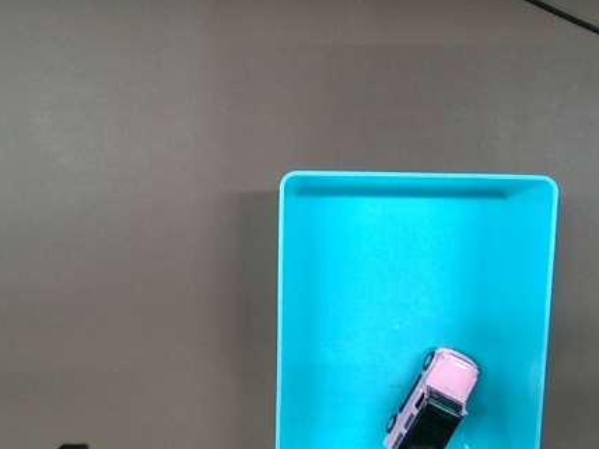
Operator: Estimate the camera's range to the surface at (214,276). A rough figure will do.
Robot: about 582 mm
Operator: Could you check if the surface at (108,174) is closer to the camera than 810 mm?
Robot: yes
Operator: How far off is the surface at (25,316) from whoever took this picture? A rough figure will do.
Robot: about 591 mm
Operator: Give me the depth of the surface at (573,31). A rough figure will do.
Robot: about 560 mm
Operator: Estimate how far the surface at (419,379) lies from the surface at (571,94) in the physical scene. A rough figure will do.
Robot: about 332 mm
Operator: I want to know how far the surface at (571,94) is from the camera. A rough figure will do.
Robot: about 562 mm
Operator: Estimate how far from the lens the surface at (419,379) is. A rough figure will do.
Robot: about 566 mm
